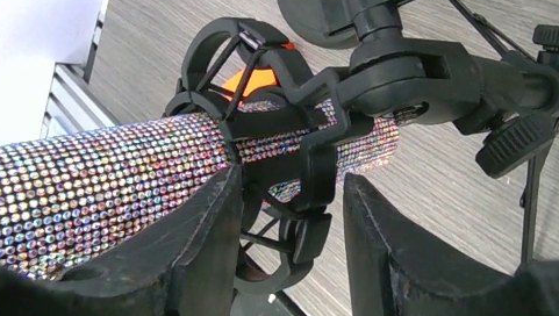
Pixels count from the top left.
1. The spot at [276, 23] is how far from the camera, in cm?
39.1 cm.
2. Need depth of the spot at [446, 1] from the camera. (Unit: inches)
11.6 in.
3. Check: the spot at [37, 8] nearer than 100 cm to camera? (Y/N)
Y.
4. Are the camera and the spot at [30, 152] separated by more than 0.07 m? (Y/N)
Y.
